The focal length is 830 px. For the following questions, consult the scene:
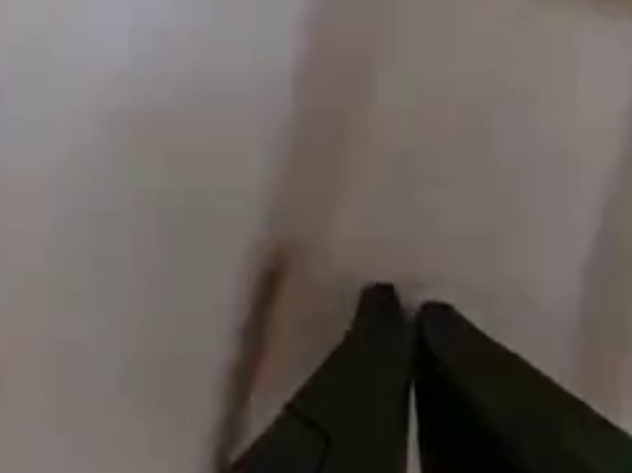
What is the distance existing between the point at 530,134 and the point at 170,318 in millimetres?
53

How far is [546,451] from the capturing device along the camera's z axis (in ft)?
0.218

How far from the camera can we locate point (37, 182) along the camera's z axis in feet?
0.343

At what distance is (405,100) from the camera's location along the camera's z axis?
0.349ft

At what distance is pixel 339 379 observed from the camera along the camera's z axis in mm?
81

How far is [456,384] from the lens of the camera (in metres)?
0.081

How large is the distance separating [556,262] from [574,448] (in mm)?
48

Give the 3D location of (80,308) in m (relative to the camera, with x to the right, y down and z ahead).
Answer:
(-0.030, 0.009, 0.108)

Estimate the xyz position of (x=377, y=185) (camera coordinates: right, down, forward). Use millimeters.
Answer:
(8, -7, 108)

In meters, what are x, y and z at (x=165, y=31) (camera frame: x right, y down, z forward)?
(-0.019, -0.025, 0.103)

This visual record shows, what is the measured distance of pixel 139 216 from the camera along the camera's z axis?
106 mm

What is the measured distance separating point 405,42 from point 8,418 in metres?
0.071

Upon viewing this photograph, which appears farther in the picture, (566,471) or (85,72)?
(85,72)

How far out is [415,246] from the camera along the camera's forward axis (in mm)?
109

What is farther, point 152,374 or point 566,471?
point 152,374

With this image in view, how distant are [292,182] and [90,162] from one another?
26 millimetres

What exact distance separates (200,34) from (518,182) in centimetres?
4.5

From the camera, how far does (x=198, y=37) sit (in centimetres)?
10.3

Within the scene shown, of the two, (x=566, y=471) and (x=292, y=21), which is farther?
(x=292, y=21)

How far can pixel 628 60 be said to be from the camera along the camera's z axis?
0.354ft
